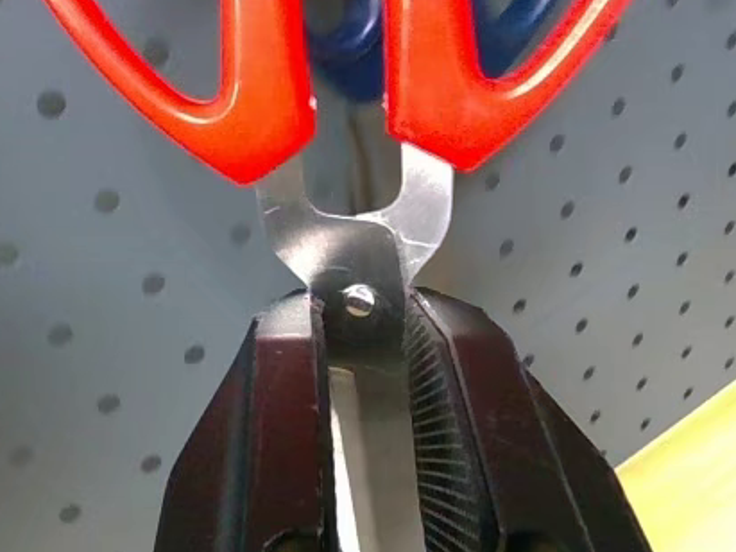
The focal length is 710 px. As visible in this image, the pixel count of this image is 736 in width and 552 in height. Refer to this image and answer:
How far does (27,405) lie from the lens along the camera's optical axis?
165 millimetres

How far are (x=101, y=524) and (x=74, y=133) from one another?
0.111 metres

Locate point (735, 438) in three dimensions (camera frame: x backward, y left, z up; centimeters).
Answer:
(-30.5, -14.9, -6.6)

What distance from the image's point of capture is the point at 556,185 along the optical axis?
0.720 feet

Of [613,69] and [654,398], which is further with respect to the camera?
[654,398]

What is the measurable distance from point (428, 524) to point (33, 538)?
14.5 cm

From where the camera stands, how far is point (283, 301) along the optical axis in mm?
95

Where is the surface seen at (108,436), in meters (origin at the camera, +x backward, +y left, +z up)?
(-0.180, 0.068, -0.042)

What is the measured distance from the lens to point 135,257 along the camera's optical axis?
0.163 meters

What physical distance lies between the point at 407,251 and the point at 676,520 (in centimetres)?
24.0

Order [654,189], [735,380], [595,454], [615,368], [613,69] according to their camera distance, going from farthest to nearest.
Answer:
[735,380], [615,368], [654,189], [613,69], [595,454]

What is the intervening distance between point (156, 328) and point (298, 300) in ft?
0.297

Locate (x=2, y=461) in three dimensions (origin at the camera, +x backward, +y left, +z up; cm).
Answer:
(-16.9, 9.1, -4.6)

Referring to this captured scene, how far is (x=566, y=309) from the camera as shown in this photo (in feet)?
0.812

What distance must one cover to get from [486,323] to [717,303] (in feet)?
0.778

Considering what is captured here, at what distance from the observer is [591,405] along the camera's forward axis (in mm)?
280

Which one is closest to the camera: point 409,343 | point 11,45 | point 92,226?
point 409,343

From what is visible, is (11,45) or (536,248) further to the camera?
(536,248)

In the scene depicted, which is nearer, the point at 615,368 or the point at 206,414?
the point at 206,414

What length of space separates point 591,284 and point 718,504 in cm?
10.9

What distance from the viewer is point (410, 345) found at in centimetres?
9.7

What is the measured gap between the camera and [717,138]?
24.7cm

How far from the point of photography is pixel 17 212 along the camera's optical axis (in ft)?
0.476
